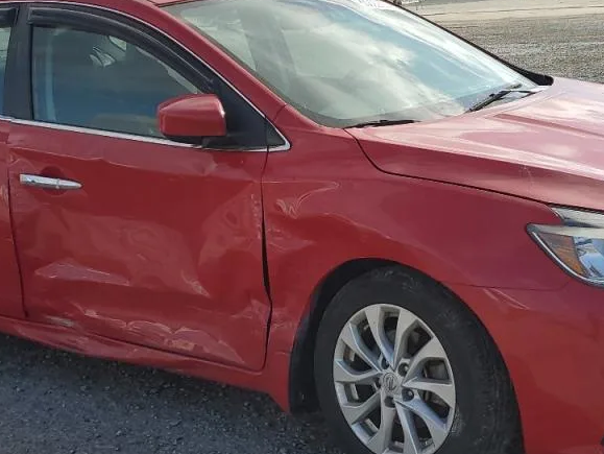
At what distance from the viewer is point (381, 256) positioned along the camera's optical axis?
3.30m

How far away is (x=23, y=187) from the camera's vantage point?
170 inches

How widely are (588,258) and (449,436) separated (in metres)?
0.70

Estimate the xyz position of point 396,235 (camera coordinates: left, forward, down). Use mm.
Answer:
(-285, 3251, 25)

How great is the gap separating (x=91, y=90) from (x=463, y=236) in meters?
1.77

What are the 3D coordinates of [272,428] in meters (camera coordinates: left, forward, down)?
(0.11, 4.11, 0.77)

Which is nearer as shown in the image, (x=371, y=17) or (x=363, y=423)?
(x=363, y=423)

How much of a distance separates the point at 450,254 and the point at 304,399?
2.78 ft

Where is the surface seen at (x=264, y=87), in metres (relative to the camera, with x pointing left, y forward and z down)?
(0.13, 3.77, -0.48)

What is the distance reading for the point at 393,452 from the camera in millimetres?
3474

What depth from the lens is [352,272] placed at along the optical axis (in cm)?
348

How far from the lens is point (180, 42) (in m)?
3.97

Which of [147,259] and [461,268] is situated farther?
[147,259]

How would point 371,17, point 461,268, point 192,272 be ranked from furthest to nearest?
point 371,17 > point 192,272 > point 461,268

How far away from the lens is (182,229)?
383cm

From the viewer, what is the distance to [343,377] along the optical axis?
3.50 meters

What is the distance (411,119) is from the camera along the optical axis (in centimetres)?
378

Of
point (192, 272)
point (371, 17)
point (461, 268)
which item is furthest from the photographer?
point (371, 17)

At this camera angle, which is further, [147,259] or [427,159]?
[147,259]

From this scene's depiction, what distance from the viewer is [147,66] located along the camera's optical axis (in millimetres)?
4072

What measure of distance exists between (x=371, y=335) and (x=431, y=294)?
298 mm

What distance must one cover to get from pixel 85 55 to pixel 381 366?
5.90 feet

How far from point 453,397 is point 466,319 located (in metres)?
0.25
